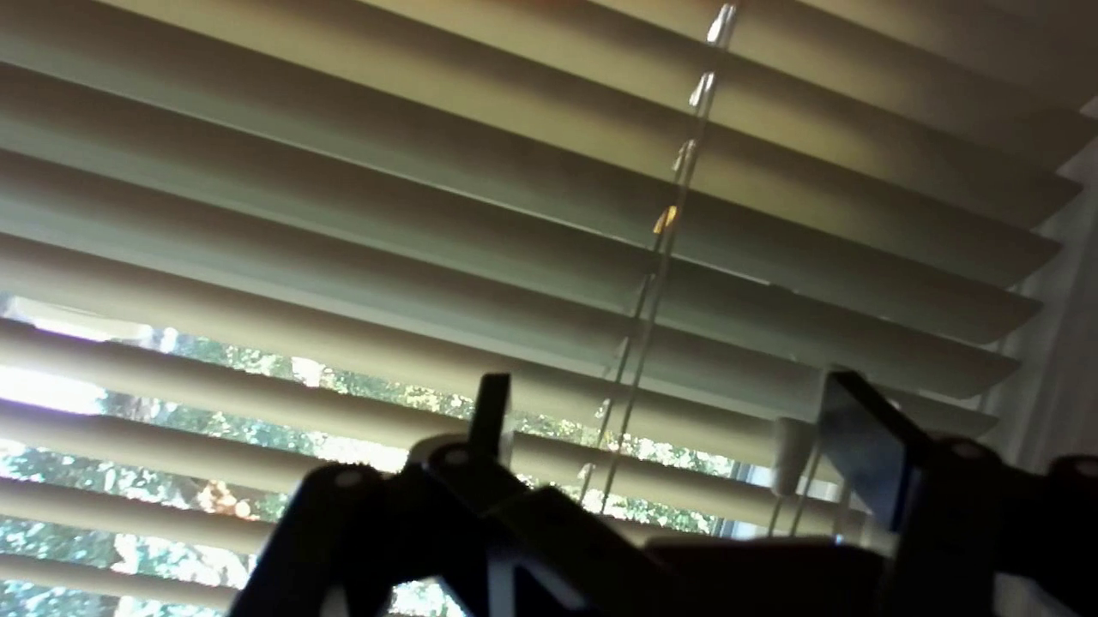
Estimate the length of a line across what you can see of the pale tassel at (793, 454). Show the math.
True size: about 2.6 cm
Edge pixels: (791, 495), (796, 419)
Apparent size = sqrt((796 - 791)^2 + (495 - 419)^2) = 76 px
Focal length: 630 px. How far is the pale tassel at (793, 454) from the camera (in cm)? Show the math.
Depth = focal length * true size / apparent size = 630 * 2.6 / 76 = 21.6 cm
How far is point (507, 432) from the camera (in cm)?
13.6
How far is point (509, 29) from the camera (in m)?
0.174
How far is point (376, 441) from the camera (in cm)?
17.9
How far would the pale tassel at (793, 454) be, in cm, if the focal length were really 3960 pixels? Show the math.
Depth = focal length * true size / apparent size = 3960 * 2.6 / 76 = 135.5 cm
